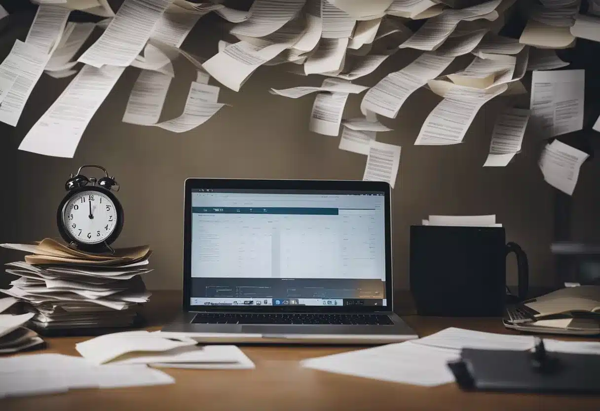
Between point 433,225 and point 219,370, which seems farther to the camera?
point 433,225

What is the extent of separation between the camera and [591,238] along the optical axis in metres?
1.13

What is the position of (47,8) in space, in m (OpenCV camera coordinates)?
(-0.47, -0.36, 0.97)

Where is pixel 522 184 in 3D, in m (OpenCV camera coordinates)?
(0.48, -0.05, 1.13)

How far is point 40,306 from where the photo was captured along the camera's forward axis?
80 centimetres

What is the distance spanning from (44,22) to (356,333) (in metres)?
0.79

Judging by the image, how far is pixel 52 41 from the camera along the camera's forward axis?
956mm

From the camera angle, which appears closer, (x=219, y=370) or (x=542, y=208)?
(x=219, y=370)

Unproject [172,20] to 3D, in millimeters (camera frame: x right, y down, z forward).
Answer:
(-240, -350, 988)

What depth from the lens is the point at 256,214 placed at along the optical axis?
0.94m

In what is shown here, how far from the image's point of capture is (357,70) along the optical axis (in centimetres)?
103

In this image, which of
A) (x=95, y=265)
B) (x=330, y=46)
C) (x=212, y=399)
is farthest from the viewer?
(x=330, y=46)

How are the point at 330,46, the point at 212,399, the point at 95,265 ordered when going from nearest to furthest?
the point at 212,399
the point at 95,265
the point at 330,46

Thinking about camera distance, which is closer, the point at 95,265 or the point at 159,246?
the point at 95,265

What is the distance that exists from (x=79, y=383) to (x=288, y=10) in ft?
2.39

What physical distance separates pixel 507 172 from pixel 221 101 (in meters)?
0.63

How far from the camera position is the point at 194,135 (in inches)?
44.0

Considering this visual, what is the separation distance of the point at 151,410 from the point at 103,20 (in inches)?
31.4

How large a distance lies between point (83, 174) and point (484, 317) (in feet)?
2.77

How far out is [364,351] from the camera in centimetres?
70

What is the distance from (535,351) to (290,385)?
311mm

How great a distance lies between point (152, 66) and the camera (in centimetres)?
101

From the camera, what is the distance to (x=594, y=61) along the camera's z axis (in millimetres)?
1058
